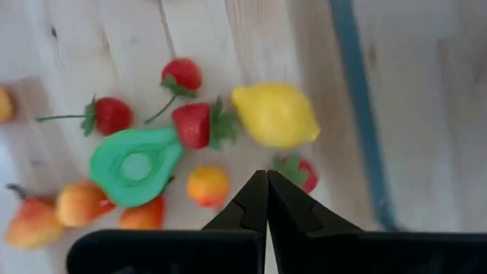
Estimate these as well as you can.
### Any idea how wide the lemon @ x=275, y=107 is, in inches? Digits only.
1.8

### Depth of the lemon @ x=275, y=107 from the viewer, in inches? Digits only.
6.1

